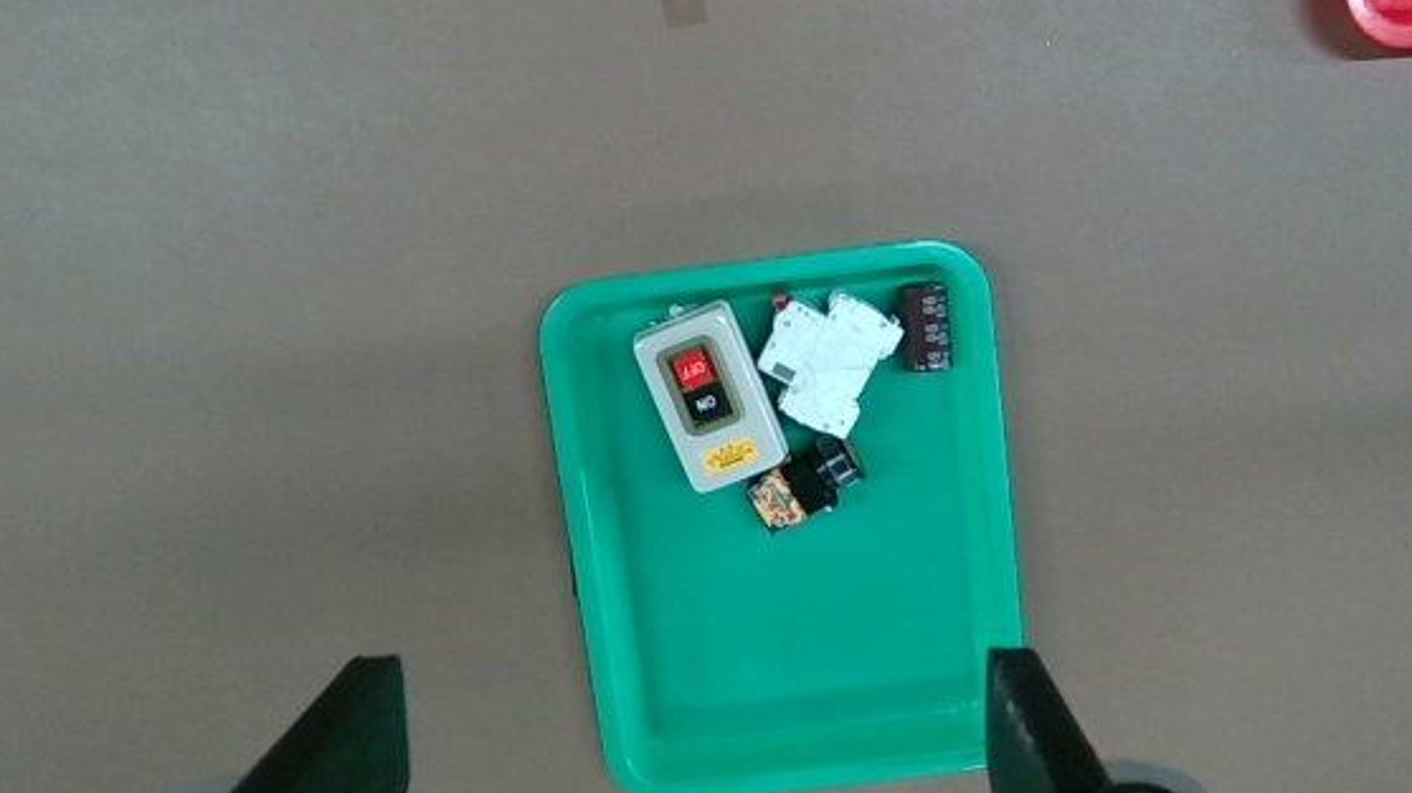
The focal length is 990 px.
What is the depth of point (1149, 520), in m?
0.616
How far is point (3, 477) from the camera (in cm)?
60.7
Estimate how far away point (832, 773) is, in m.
0.609
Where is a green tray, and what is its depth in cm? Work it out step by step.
Location: (797, 657)
Endpoints: (758, 259), (821, 783)
Apparent size = √((821 - 758)² + (783 - 259)²) = 528 px
Physical size ≈ 32.9 cm
Depth = focal length · physical size / apparent size = 990 · 32.9 / 528 = 61.7 cm
